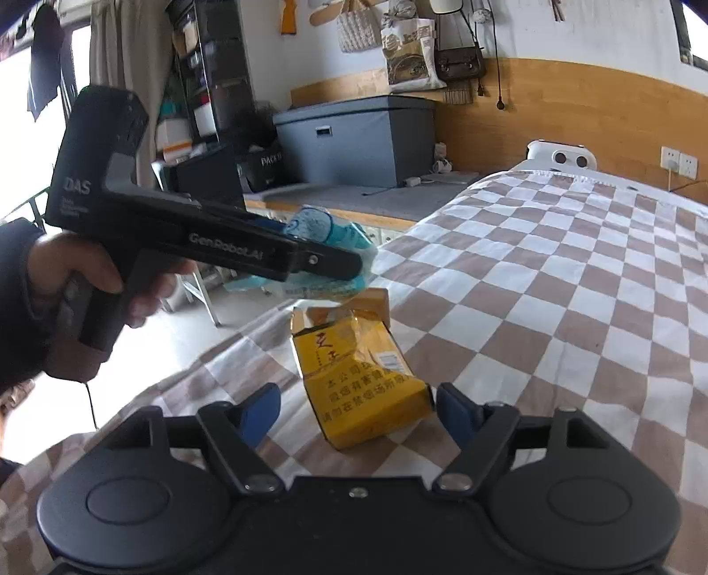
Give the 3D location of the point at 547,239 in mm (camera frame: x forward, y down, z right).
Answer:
(308, -74, 198)

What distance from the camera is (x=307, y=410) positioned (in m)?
0.177

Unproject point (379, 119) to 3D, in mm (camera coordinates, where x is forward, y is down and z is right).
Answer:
(1104, -716, 67)

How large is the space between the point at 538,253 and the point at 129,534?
13.30 inches

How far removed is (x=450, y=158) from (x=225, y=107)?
4.152 ft

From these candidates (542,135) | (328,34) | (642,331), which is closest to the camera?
(642,331)

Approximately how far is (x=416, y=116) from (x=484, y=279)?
121.5cm

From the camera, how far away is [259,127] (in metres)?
1.497

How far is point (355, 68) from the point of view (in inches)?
54.88

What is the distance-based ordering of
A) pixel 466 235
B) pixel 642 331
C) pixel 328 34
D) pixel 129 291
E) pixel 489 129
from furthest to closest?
pixel 328 34 > pixel 489 129 > pixel 466 235 > pixel 642 331 > pixel 129 291

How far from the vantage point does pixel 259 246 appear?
13.8 centimetres

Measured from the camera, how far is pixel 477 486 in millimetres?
55

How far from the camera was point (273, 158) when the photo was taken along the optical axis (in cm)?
152.6

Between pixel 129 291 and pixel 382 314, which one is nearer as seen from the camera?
pixel 129 291

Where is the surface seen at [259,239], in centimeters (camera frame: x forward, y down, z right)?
(13.7, -3.0, -4.5)

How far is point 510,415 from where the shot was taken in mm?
84

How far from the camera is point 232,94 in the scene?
1.491 m

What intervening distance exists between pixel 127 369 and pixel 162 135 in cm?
143.2

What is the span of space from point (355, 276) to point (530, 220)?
28.3 centimetres

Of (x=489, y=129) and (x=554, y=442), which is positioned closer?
(x=554, y=442)

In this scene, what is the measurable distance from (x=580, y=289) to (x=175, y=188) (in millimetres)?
1431

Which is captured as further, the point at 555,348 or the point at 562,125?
the point at 562,125

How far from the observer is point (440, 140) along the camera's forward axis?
4.417ft
